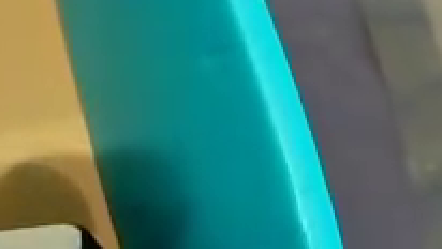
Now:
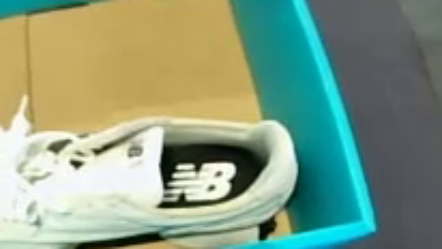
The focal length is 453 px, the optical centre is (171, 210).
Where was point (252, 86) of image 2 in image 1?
[78, 107]
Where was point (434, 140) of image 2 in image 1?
[392, 173]
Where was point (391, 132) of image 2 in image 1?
[333, 167]
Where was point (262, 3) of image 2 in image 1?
out of view
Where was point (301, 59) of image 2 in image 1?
[216, 82]
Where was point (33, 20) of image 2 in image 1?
out of view
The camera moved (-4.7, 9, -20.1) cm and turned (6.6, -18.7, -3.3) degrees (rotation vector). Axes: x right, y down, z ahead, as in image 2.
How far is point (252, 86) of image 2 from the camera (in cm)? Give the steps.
Match in image 1: (78, 107)
Lens distortion: small
Corrected for the turn = (78, 107) rotated by (-6.6, 18.7, 3.3) degrees = (232, 161)
Disparity in y = 161 - 86 = 75 px
Pixels from centre = 161 - 210 = -49 px
Depth = (focal length · move down - pixels from centre · move ahead) / disparity = (453 · 9 - (-49) · (-20.1)) / 75 = (4077 - 984.9) / 75 = 3092.1 / 75 = 41.2 cm
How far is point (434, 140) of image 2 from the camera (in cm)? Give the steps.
Match in image 1: (392, 173)
Lens distortion: too large to triangulate
Estimated depth ≈ 41.9 cm
